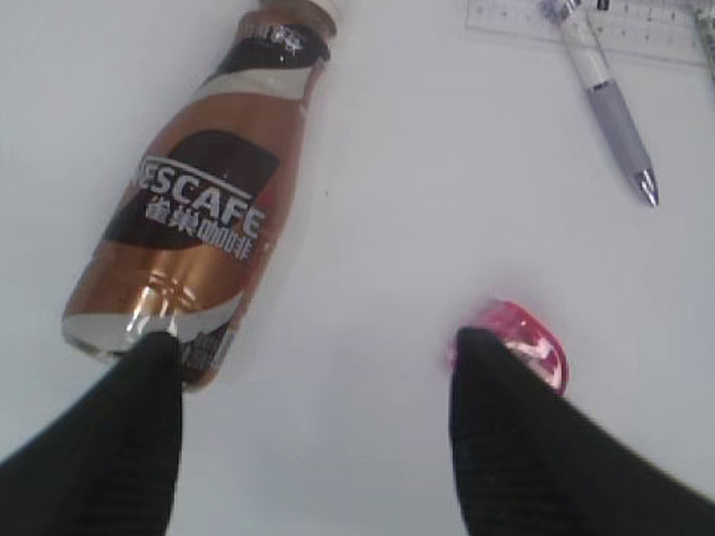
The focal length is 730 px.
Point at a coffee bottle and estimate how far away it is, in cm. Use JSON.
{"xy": [179, 259], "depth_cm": 23.6}
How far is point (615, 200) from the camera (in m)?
0.309
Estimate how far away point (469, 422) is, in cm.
10.7
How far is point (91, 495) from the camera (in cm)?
7.6
